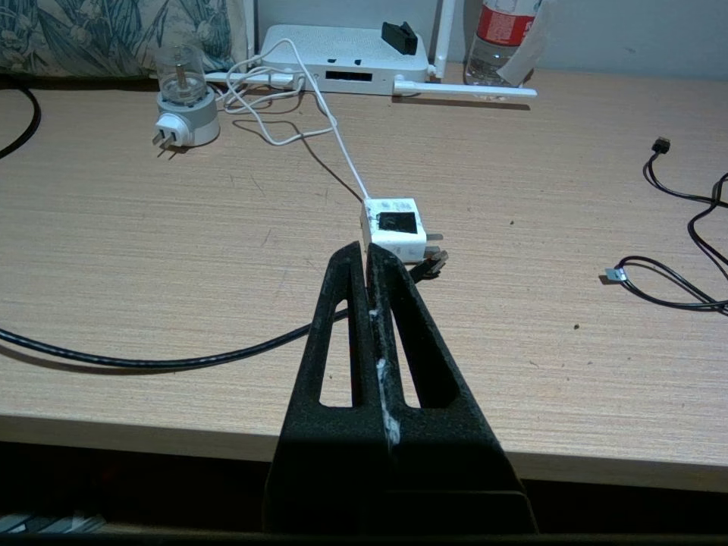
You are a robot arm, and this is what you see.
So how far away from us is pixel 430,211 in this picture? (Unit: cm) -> 47.2
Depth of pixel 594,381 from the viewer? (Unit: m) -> 0.359
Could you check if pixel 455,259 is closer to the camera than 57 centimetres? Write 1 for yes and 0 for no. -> 1
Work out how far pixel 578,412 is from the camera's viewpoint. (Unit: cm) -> 34.0
